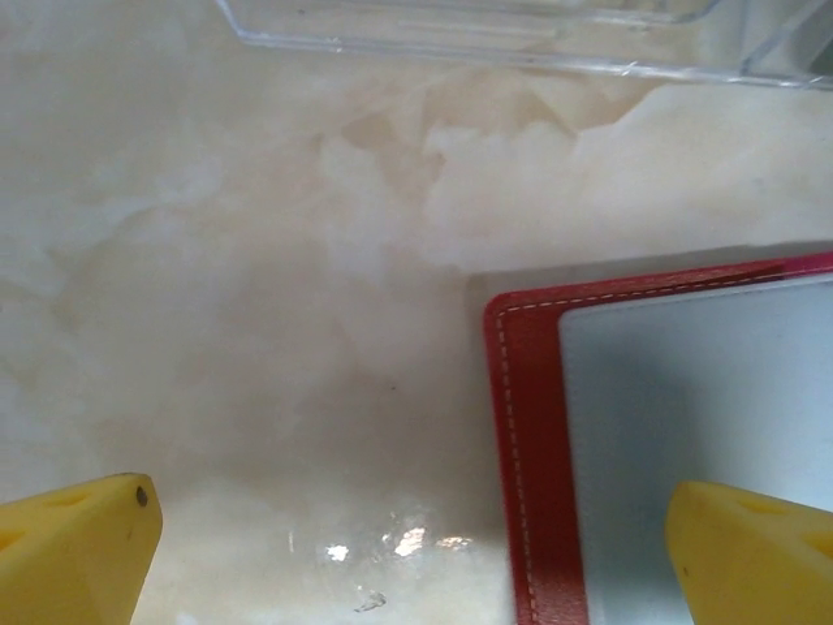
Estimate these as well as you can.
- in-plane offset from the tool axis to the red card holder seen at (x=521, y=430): Right 2.2 cm and up 0.5 cm.
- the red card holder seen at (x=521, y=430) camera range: 10.6 cm.
